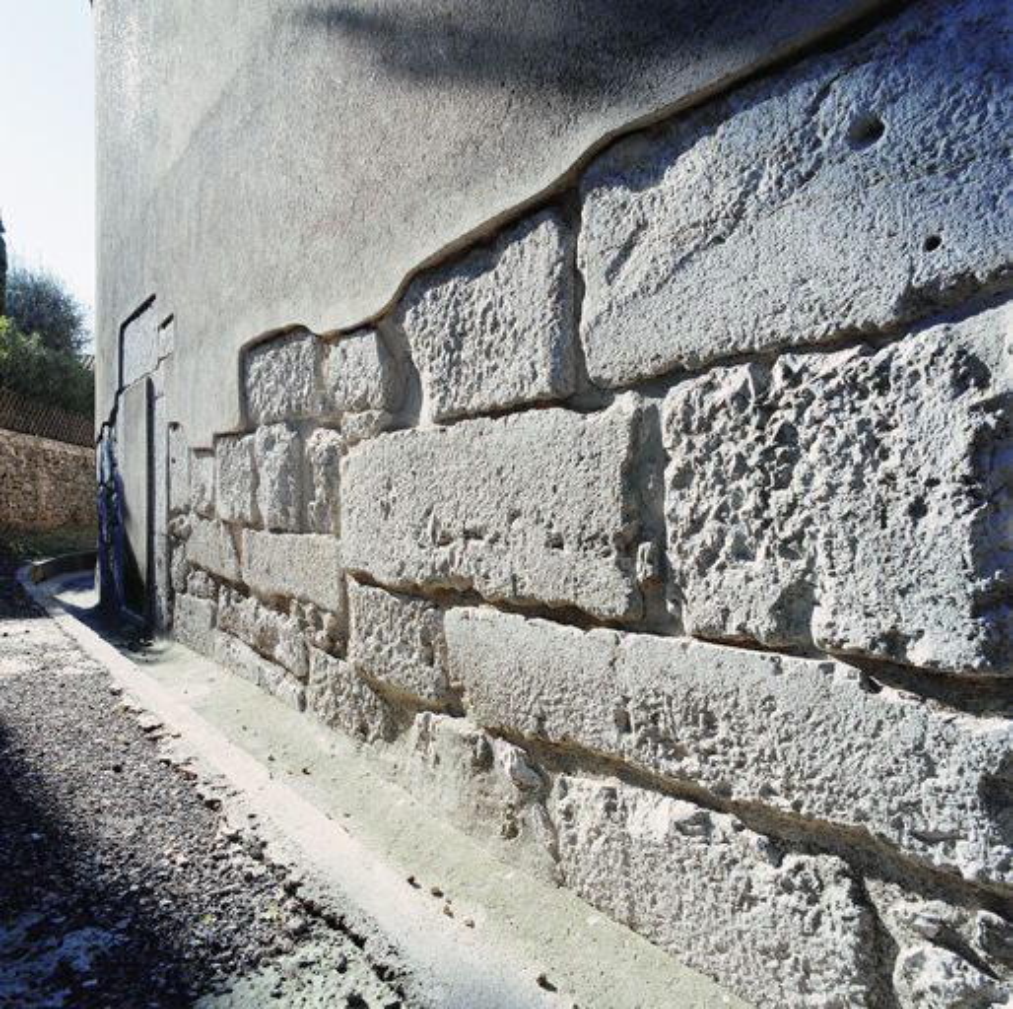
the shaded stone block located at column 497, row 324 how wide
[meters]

0.730 meters

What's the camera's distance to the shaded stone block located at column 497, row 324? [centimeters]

339.7 centimeters

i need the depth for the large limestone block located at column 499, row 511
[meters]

3.348 meters

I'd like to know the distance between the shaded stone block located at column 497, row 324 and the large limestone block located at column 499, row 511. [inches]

23.5 inches

